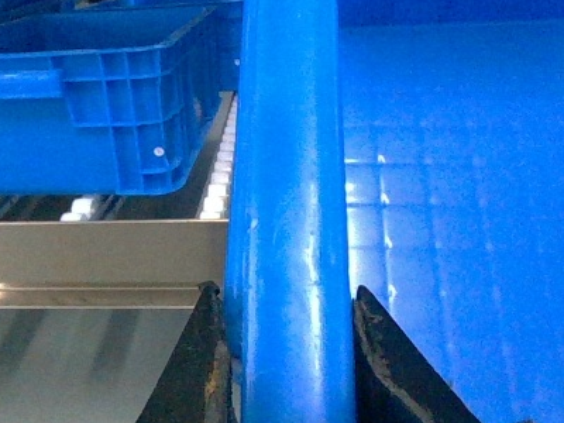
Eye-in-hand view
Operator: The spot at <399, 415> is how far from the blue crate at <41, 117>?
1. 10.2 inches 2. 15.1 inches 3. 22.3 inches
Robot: 3. 22.3 inches
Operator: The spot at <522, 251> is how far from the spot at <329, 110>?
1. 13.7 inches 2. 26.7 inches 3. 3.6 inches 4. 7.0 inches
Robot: 4. 7.0 inches
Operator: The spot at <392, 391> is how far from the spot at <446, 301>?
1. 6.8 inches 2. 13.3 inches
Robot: 1. 6.8 inches
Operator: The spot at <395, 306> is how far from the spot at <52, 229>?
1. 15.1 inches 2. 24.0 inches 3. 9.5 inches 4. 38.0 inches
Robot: 1. 15.1 inches
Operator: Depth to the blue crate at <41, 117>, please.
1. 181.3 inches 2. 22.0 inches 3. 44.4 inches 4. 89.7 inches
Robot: 2. 22.0 inches
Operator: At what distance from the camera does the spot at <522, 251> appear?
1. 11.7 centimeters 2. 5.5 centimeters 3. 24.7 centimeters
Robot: 3. 24.7 centimeters
